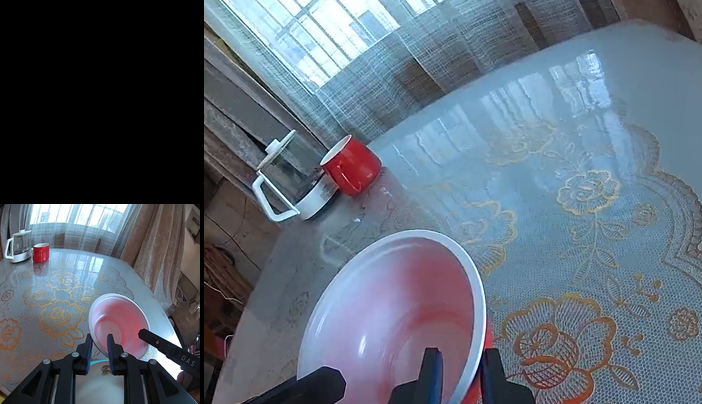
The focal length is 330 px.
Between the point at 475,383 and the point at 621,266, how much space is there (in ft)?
0.469

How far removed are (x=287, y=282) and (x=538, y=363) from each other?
48.1 centimetres

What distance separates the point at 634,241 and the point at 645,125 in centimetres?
15.0

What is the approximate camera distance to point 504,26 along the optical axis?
0.818m

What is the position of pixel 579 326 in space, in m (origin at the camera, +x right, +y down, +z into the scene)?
(0.080, 0.076, 0.182)

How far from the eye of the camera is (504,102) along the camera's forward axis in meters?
0.497

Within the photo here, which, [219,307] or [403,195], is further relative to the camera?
[219,307]

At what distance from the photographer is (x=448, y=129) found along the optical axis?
1.786 ft

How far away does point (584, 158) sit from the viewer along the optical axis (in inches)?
11.63

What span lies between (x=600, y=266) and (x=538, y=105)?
0.942ft

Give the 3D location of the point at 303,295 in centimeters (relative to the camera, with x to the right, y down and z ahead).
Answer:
(-22.7, 13.2, 43.5)

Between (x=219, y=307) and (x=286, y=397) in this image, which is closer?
(x=286, y=397)

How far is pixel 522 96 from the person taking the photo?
47.9cm

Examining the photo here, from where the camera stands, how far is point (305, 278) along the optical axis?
1.532ft

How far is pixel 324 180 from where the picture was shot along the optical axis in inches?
24.52

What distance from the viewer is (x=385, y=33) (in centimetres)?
93.7

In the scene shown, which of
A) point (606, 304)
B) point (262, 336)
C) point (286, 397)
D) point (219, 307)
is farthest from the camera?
point (219, 307)

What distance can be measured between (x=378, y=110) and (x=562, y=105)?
73.6 centimetres

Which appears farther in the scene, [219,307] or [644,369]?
[219,307]

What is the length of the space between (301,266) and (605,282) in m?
0.489

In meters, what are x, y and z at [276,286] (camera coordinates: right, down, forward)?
(-0.338, 0.144, 0.536)

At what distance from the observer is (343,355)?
16.1 centimetres

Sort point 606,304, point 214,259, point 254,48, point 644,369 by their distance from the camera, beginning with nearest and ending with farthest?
1. point 644,369
2. point 606,304
3. point 254,48
4. point 214,259
